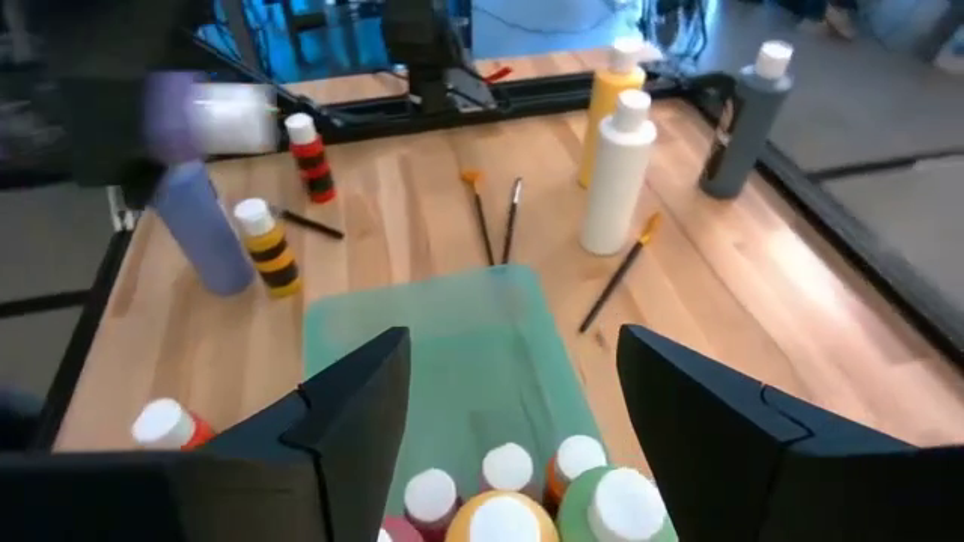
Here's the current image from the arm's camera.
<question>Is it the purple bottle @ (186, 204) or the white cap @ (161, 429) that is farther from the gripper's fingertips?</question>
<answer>The purple bottle</answer>
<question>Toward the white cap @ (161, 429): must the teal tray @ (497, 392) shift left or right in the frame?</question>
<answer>Left</answer>
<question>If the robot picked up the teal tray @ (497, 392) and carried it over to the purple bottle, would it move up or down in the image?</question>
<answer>Up</answer>
